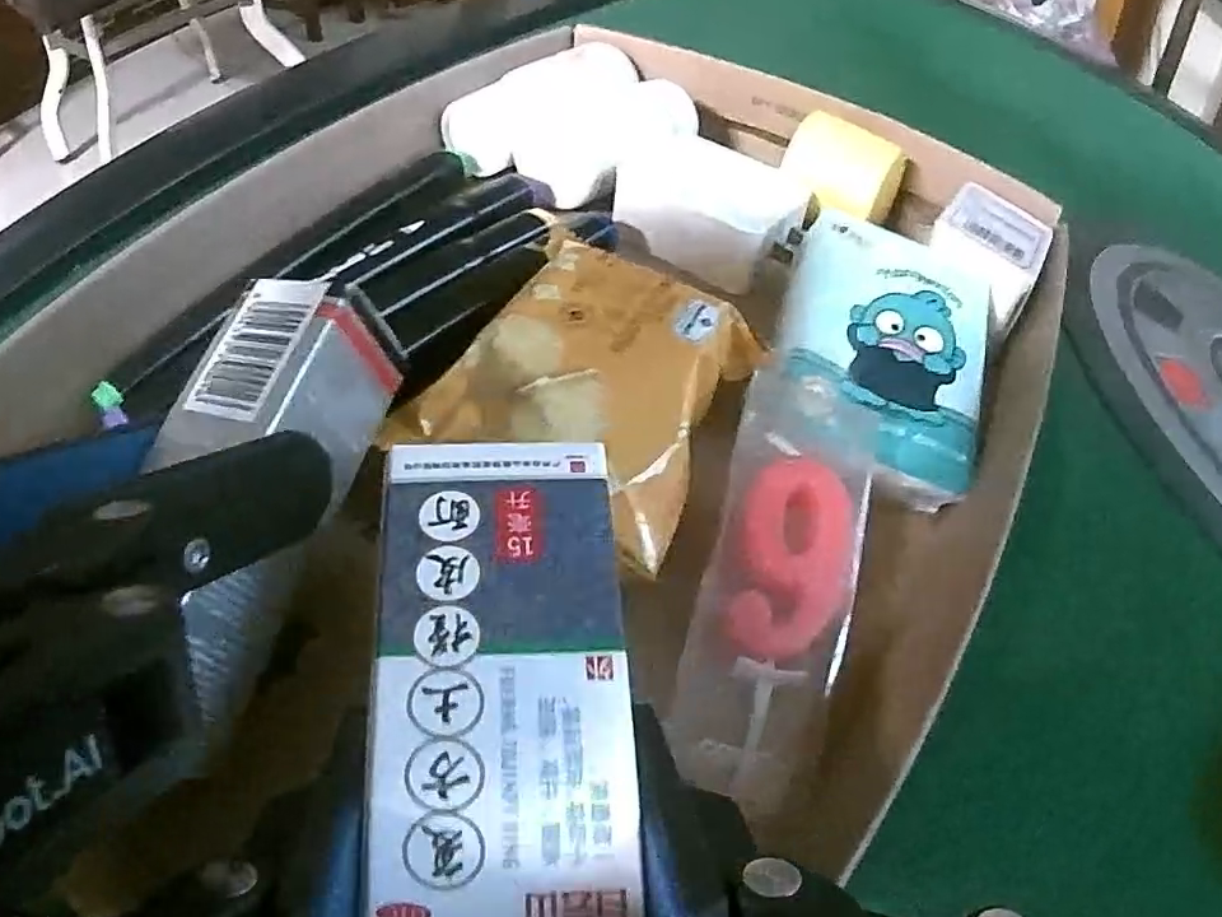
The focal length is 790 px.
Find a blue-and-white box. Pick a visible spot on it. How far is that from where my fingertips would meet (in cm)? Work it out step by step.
Where the fingertips would meet: at (500, 756), depth ≈ 12.9 cm
Blue-and-white box: at (500, 693), depth ≈ 10.0 cm
Ahead = object depth - fingertip depth = 10.0 - 12.9 = -2.9 cm
Right of the fingertips ≈ 0.0 cm
Down from the fingertips ≈ -1.7 cm
Total distance = √(ahead² + right² + down²) = √((-2.9)² + 0.0² + (-1.7)²) = 3.4 cm
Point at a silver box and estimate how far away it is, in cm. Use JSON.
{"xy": [265, 413], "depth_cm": 12.7}
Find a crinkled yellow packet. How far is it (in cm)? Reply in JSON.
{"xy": [586, 362], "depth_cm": 15.1}
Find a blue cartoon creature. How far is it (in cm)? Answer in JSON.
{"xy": [904, 336], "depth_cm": 16.6}
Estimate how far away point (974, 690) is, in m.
0.144
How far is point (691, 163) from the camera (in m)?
0.206
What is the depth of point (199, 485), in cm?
10.0
